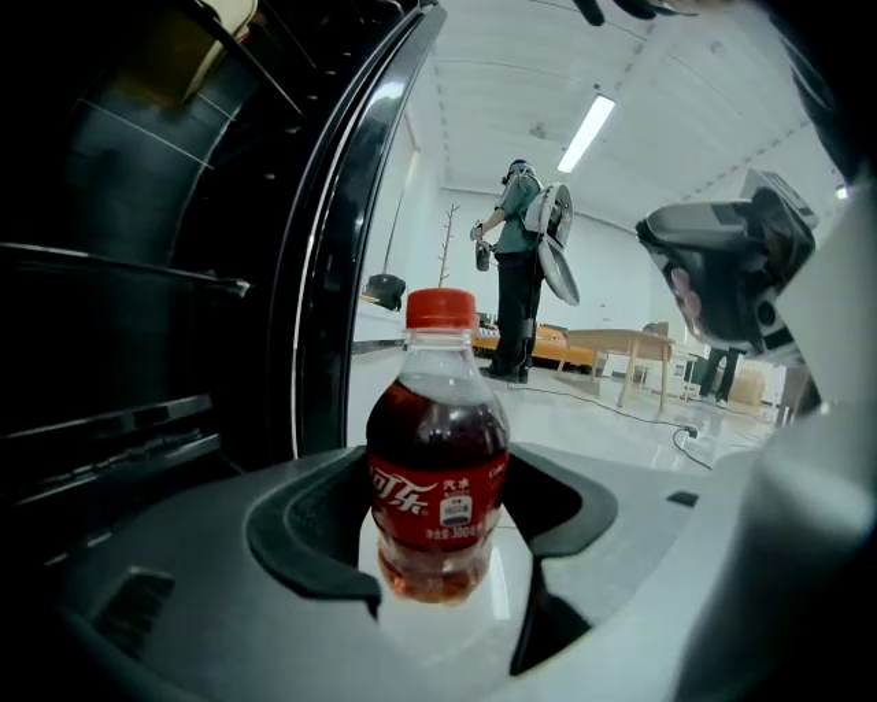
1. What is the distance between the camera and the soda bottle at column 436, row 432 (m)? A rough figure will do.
0.06
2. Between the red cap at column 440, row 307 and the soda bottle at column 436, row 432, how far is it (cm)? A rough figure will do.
4
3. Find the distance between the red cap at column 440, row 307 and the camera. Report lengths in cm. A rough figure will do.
7
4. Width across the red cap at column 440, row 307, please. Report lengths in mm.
15
